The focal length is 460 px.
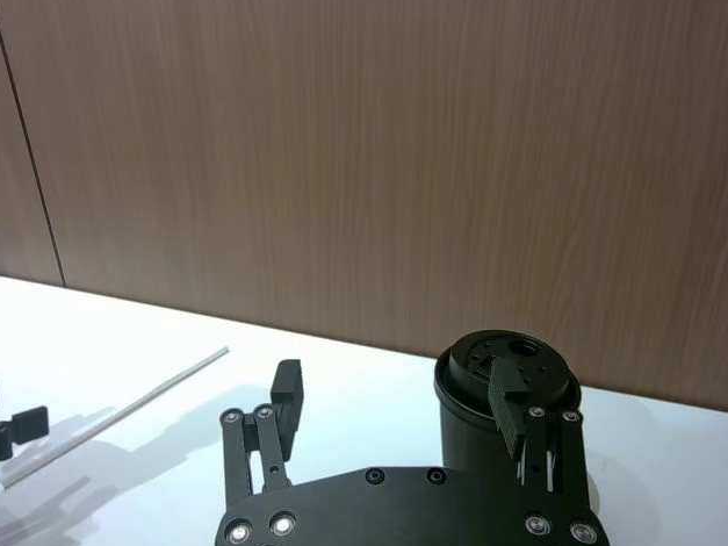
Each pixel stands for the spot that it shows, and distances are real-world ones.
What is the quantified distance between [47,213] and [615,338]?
26.86 inches

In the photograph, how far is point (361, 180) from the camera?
43.6 cm

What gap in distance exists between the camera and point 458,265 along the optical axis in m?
0.436

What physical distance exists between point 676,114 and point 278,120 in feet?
1.098

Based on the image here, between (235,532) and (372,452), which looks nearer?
(235,532)

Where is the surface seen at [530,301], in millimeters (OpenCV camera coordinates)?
(156, 27, 426)

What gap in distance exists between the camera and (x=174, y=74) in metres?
0.459

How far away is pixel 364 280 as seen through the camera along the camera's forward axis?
0.475m

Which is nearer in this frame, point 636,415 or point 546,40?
point 546,40

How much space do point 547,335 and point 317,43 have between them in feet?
1.120

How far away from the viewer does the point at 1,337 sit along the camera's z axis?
51.2 centimetres

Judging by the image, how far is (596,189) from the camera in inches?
14.68

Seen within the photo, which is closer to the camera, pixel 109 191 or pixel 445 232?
pixel 445 232

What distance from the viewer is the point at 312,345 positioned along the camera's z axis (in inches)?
19.69

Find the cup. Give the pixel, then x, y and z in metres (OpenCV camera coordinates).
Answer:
(463, 431), at (0.058, 0.092, 0.264)

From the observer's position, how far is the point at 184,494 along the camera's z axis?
1.037 ft

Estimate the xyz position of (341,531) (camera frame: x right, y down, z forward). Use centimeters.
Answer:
(-0.5, 5.8, 10.1)

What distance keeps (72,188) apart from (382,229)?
0.399 meters
